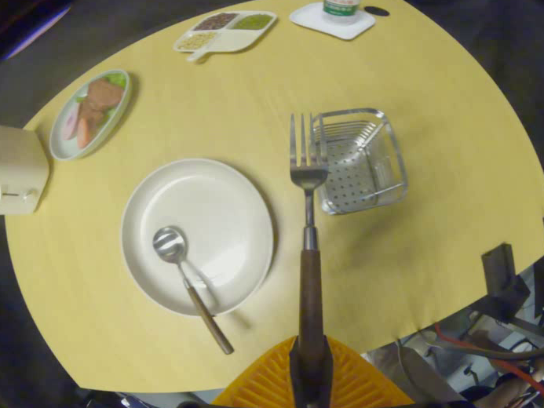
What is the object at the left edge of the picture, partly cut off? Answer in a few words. A cream-coloured appliance, possibly a toaster
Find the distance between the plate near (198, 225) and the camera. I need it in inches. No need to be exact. 12
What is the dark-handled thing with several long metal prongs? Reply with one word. Fork
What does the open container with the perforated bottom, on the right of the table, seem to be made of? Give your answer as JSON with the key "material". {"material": "metal"}
